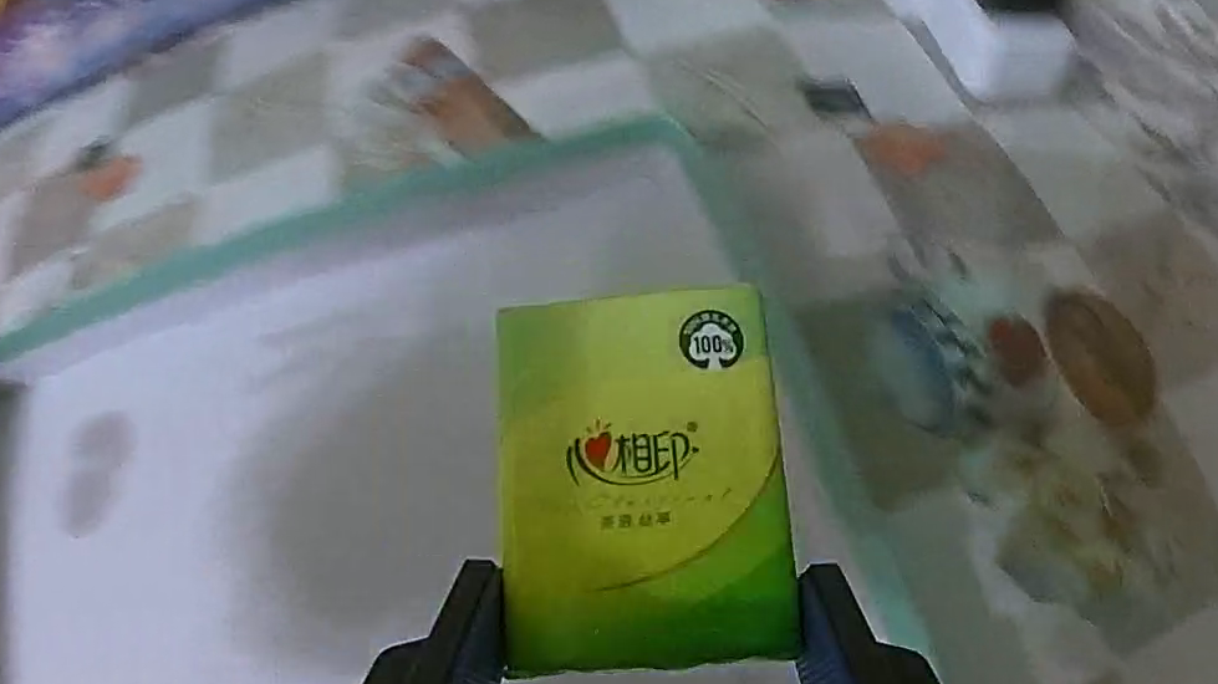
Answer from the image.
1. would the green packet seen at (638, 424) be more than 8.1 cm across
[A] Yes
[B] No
[B]
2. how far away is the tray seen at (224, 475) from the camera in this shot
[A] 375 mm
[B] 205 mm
[B]
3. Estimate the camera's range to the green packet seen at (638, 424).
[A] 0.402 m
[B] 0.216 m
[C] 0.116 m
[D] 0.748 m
[C]
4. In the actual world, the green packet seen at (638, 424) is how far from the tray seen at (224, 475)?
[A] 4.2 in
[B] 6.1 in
[B]
